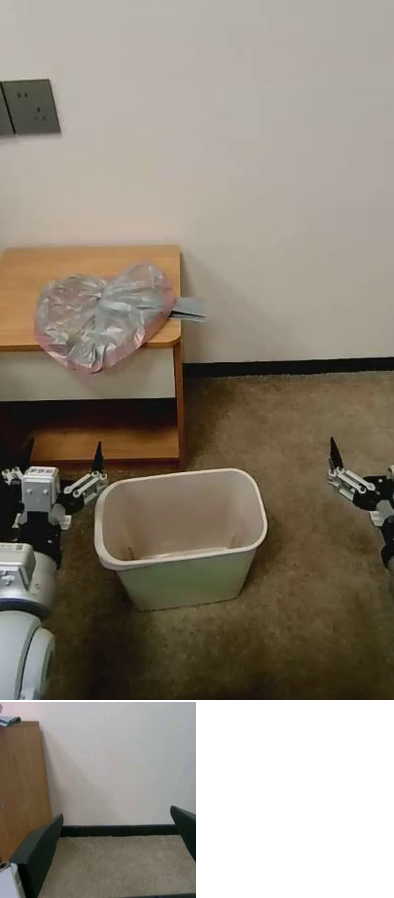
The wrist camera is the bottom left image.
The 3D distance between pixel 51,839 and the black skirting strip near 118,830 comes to 642 millimetres.
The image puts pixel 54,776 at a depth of 647 millimetres.
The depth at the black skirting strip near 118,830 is 724 millimetres.
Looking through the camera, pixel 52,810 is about 707 millimetres away.
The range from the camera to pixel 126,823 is 717 millimetres.
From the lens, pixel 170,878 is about 532 millimetres away.
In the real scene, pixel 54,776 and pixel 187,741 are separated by 625 millimetres, point to point.
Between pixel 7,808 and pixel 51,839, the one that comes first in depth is pixel 51,839.
